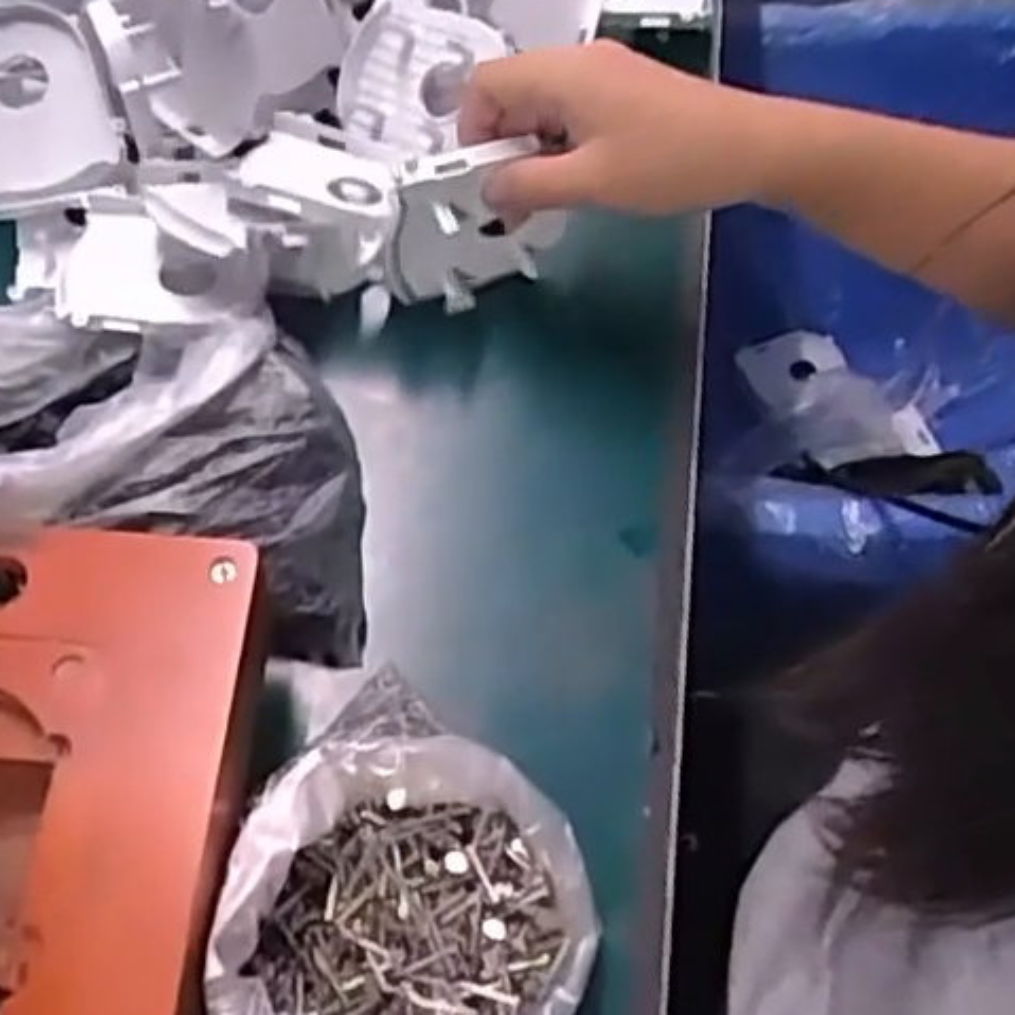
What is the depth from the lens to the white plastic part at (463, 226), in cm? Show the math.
Edges: (395, 223), (566, 223)
Actual size parallel to the image plane ≈ 6.8 cm
Size in the image = 566 - 395 = 171 px
Focal length ≈ 1260 px
Depth = focal length × actual size / size in the image = 1260 × 6.8 / 171 = 50.1 cm
